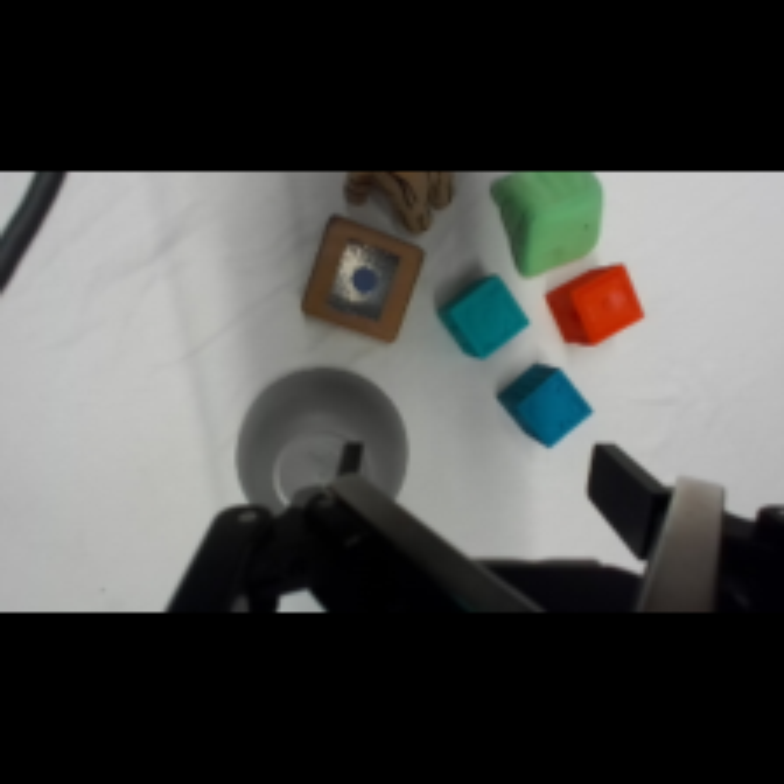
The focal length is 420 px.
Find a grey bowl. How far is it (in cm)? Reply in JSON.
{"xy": [323, 435], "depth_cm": 37.0}
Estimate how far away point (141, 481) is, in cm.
42.3
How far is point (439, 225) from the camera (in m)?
0.421
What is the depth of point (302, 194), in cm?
40.1
